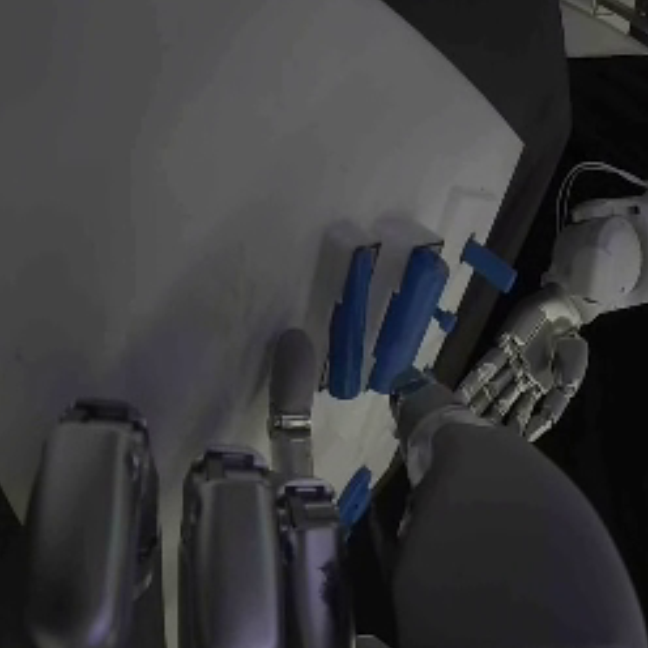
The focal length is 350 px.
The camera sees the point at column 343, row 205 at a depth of 12.9 cm.
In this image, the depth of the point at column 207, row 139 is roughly 7.7 cm.
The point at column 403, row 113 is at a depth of 13.4 cm.
